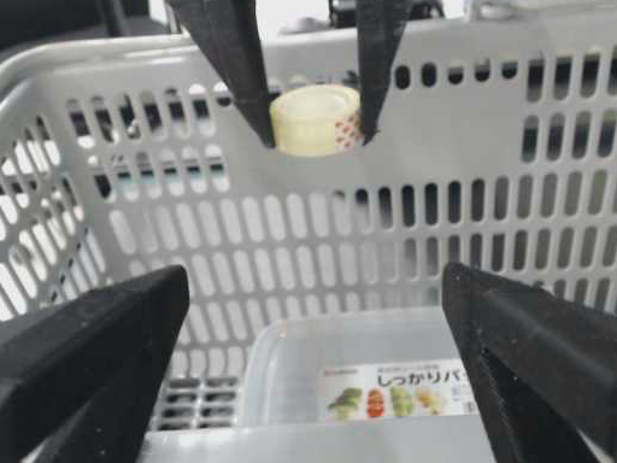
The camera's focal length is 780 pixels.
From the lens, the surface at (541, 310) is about 0.114 meters away.
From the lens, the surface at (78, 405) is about 0.104 meters away.
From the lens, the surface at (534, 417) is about 0.124 meters away.
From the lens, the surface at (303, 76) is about 0.440 meters away.
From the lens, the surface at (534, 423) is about 0.123 meters away.
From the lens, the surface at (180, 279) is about 0.151 meters away.
